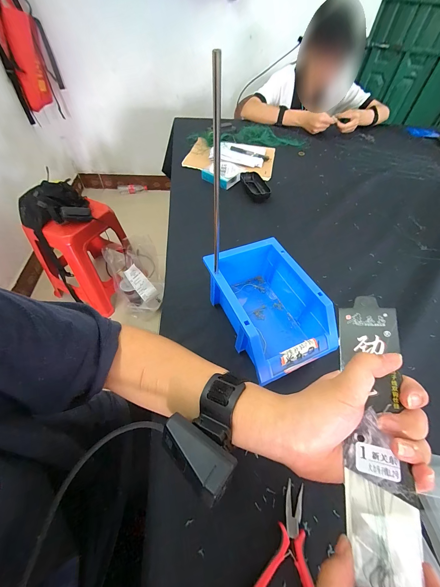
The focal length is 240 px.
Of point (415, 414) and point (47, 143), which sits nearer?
point (415, 414)

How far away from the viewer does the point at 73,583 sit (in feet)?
0.923

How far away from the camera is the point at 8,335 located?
185mm

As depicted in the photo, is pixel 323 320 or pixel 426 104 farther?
pixel 426 104

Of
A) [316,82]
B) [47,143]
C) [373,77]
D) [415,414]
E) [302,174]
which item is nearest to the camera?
[415,414]

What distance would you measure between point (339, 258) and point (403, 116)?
2.122 meters

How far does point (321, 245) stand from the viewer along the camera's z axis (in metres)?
0.502

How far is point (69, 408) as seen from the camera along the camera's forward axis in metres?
0.245

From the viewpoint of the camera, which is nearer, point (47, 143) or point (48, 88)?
point (48, 88)

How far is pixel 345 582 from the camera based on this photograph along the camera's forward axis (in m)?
0.157

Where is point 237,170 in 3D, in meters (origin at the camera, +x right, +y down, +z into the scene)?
(0.046, -0.326, 0.624)

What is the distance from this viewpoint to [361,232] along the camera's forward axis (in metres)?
0.527

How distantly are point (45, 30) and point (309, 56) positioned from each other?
1.480m

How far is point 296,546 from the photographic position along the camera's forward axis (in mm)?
221

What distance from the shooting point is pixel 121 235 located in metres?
1.093

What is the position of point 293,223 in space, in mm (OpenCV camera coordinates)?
(172, -163, 546)

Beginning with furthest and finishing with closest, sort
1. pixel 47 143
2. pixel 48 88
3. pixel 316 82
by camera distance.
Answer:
pixel 47 143 > pixel 48 88 > pixel 316 82

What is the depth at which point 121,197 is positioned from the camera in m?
1.863

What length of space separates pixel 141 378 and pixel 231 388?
103 mm

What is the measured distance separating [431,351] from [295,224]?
346 mm

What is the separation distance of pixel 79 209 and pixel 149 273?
0.503 m

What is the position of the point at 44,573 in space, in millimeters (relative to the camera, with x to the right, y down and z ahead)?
(-196, 311, 267)

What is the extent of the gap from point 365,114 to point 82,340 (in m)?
1.174
